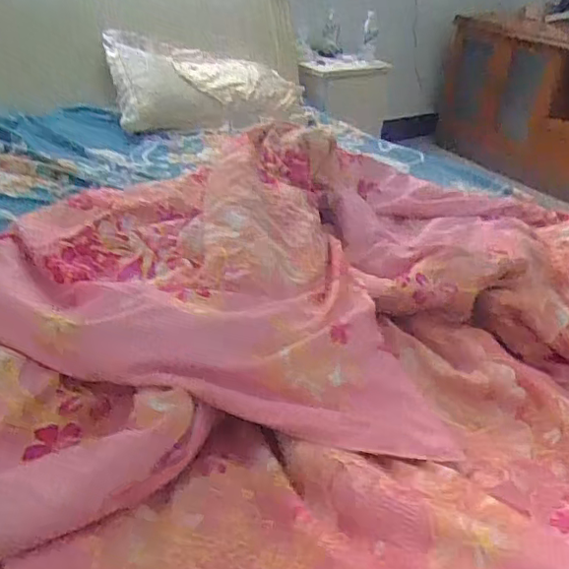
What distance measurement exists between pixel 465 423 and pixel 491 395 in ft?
0.179

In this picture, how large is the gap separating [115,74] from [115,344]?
51.24 inches

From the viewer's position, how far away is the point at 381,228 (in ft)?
3.899

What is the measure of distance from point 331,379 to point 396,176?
2.501 feet

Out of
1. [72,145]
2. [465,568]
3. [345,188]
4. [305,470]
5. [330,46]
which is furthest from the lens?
[330,46]

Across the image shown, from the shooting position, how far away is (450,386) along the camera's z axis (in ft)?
2.770

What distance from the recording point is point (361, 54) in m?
2.352

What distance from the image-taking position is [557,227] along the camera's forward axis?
131.8cm

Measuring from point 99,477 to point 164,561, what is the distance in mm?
107

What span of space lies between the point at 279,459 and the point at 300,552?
0.454 ft

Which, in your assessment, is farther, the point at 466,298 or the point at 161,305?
the point at 466,298

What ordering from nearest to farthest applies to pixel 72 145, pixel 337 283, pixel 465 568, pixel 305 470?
1. pixel 465 568
2. pixel 305 470
3. pixel 337 283
4. pixel 72 145

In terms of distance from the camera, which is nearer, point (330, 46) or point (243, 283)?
point (243, 283)

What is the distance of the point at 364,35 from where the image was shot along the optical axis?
2285mm

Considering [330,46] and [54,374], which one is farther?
[330,46]

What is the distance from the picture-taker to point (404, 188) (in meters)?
1.359

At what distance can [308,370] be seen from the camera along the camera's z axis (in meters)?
0.720

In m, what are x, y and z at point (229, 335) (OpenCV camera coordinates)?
(-0.063, 0.058, 0.685)

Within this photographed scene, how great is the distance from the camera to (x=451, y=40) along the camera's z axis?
2496 mm

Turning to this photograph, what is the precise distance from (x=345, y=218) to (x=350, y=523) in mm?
716

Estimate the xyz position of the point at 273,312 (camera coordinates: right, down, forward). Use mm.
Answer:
(-14, 35, 738)

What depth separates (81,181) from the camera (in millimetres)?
1404

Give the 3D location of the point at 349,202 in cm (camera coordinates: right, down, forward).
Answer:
(13.1, -16.4, 119.6)
